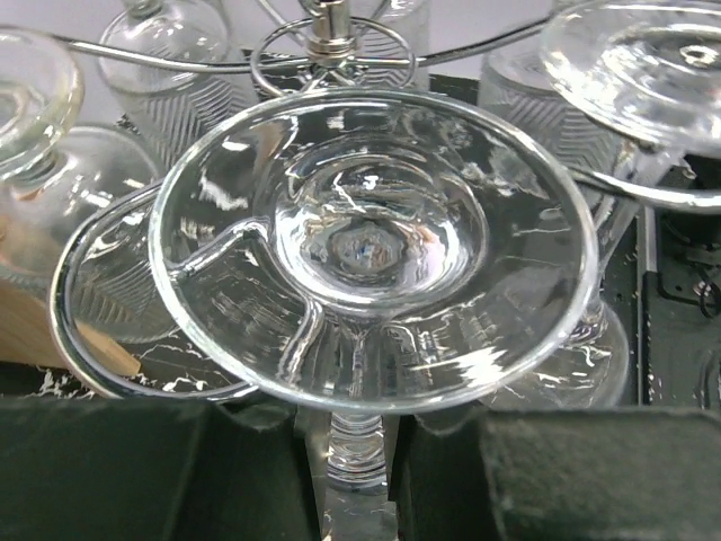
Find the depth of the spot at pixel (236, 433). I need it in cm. 4.2
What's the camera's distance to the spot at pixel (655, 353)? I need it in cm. 41.8
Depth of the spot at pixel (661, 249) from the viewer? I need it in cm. 47.9
